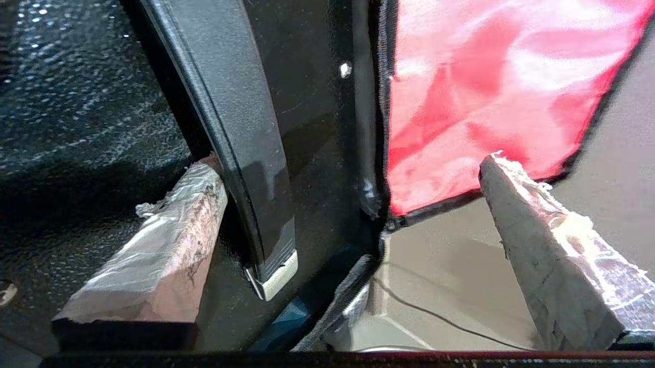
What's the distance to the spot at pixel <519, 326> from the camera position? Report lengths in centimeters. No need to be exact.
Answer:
Somewhere near 48 cm.
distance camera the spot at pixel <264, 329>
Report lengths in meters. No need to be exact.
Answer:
About 0.23 m from the camera.
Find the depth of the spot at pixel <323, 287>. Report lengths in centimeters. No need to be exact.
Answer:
Maybe 25 cm.
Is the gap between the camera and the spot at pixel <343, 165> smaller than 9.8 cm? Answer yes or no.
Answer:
No
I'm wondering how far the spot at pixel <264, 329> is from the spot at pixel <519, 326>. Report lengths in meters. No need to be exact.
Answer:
About 0.42 m apart.
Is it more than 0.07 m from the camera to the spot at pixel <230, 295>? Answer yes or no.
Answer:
Yes
